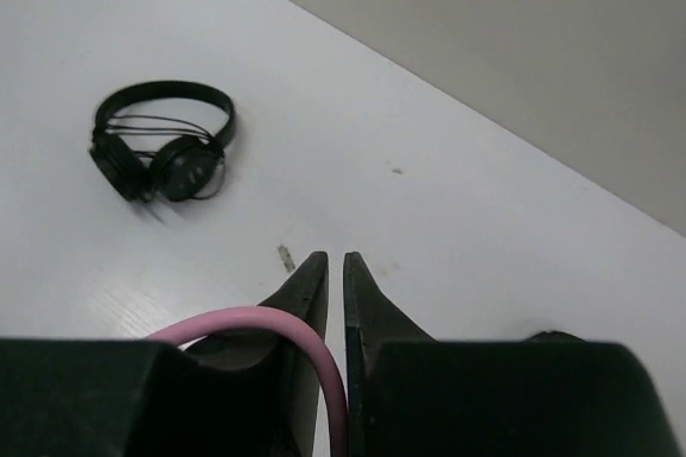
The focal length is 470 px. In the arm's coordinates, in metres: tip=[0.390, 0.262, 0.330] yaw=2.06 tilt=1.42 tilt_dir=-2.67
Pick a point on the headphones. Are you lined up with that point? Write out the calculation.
Headphones: at (178, 170)
Going straight down, the gripper lands at: (324, 406)
Error right in the picture ≈ -0.149 m
Error up in the picture ≈ 0.201 m
Picture right, in the arm's axes = (cos(yaw), sin(yaw)) = (cos(2.06), sin(2.06)) = (-0.470, 0.883)
Picture up, in the arm's axes = (-sin(yaw), cos(yaw)) = (-0.883, -0.470)
Move = error right × picture right + error up × picture up = -0.149 × (-0.470, 0.883) + 0.201 × (-0.883, -0.470) = (-0.107, -0.226) m
New position = tip + move = (0.390, 0.262) + (-0.107, -0.226) = (0.283, 0.036) m
Distance to move = √((-0.107)² + (-0.226)²) = 0.250 m
Lined up (within 0.02 m)? 0.250 ≥ 0.02, so no
